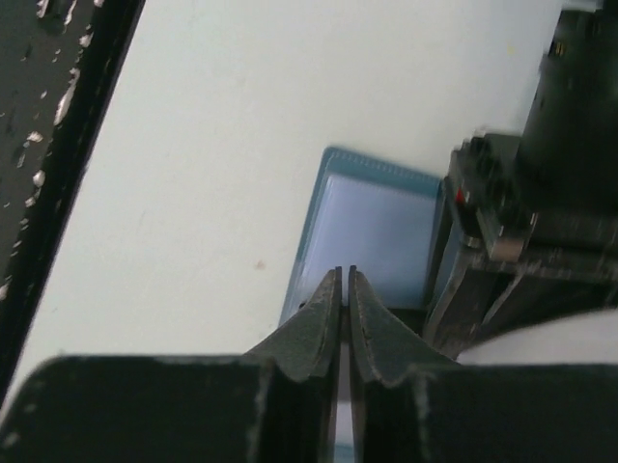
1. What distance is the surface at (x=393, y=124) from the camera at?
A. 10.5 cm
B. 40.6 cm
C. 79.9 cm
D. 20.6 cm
D. 20.6 cm
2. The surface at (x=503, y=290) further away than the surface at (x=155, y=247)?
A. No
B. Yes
A. No
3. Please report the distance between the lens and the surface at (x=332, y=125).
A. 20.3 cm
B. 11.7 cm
A. 20.3 cm
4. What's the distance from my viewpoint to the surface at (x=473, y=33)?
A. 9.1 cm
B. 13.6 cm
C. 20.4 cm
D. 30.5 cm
C. 20.4 cm
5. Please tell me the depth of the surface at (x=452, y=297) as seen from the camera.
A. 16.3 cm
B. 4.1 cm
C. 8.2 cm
A. 16.3 cm
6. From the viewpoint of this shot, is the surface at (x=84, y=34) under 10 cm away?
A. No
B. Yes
A. No
